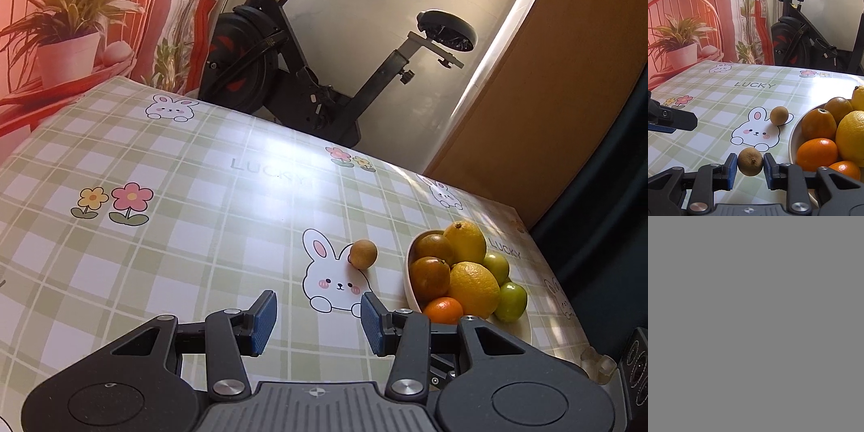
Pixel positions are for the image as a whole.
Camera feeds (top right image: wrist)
**Question:** What is the distance between the spot at column 752, row 50 and the spot at column 847, row 185, measured point to point?
a: 63.1 inches
b: 40.7 inches
c: 97.8 inches
d: 151.4 inches
**Answer:** b

**Question:** how far between the spot at column 819, row 81 and the spot at column 789, row 176
a: 19.5 inches
b: 12.2 inches
**Answer:** b

**Question:** What distance is the spot at column 803, row 91 from the camera at?
a: 12.7 inches
b: 20.7 inches
**Answer:** a

**Question:** From where this photo was taken, how far away is the spot at column 819, row 81?
a: 78.8 inches
b: 13.9 inches
c: 44.2 inches
d: 24.8 inches
**Answer:** b

**Question:** Who's closer to the camera, the spot at column 847, row 185 or the spot at column 791, row 15?
a: the spot at column 847, row 185
b: the spot at column 791, row 15
**Answer:** a

